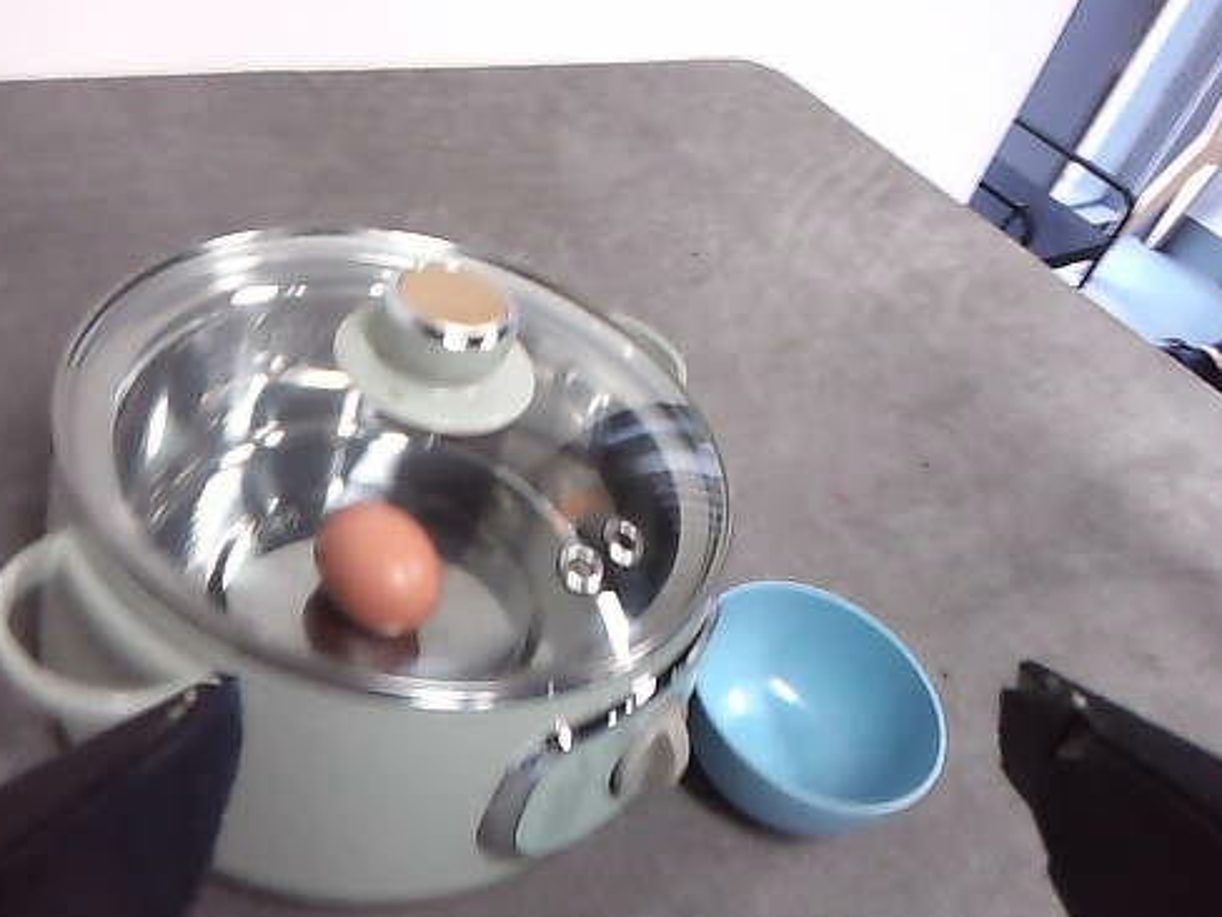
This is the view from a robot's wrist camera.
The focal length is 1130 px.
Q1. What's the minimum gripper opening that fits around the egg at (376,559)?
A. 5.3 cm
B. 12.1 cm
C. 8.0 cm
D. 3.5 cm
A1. A. 5.3 cm

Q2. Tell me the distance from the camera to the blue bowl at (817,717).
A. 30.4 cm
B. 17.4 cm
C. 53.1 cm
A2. C. 53.1 cm

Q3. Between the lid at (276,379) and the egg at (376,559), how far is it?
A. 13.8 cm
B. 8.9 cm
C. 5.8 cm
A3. B. 8.9 cm

